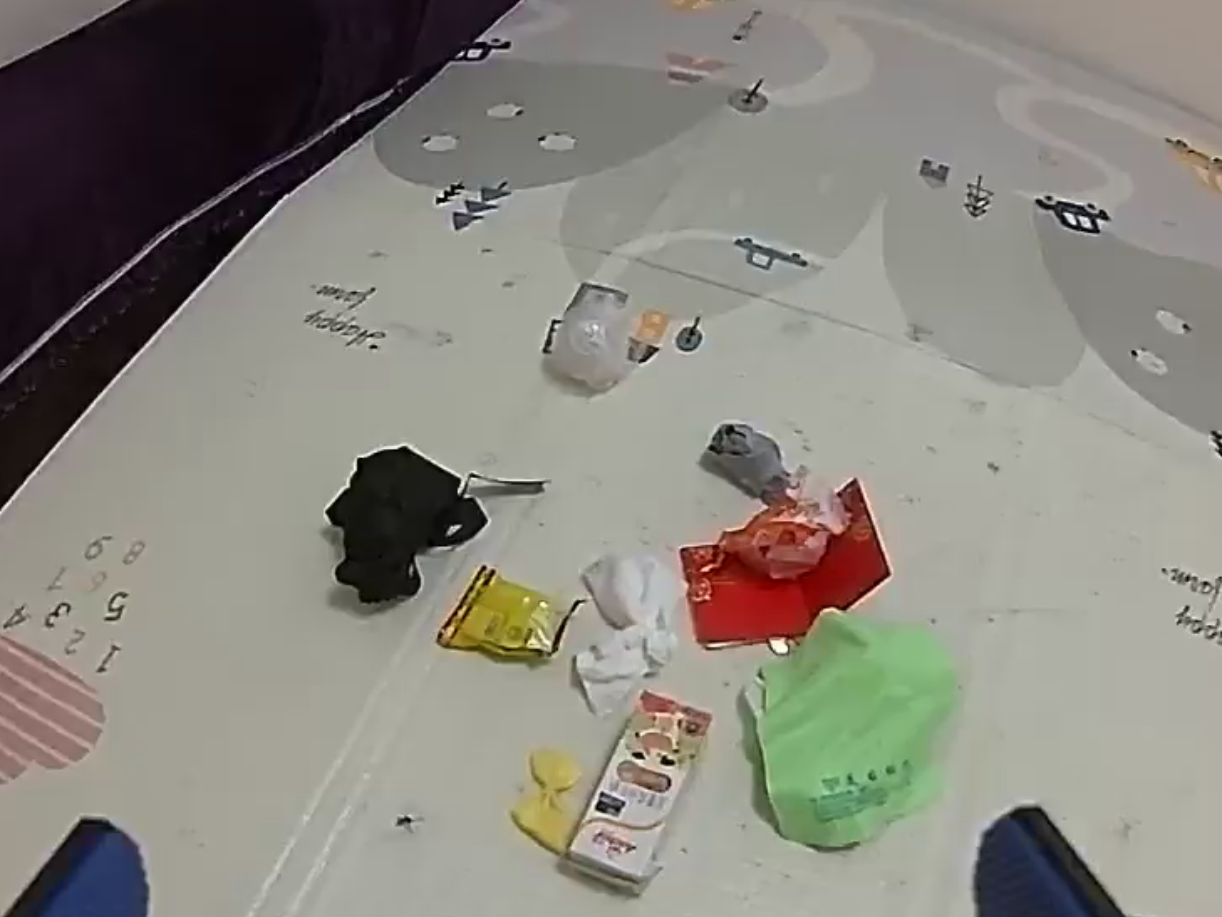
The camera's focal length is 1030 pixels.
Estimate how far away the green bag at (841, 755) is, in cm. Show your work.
Physical span: about 15.0 cm
Edges: (824, 845), (867, 618)
Span in the image = sqrt((867 - 824)^2 + (845 - 618)^2) = 231 px
Depth = focal length * physical span / span in the image = 1030 * 15.0 / 231 = 66.9 cm
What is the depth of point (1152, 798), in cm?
64.2
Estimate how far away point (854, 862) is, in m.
0.619
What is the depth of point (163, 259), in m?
0.932
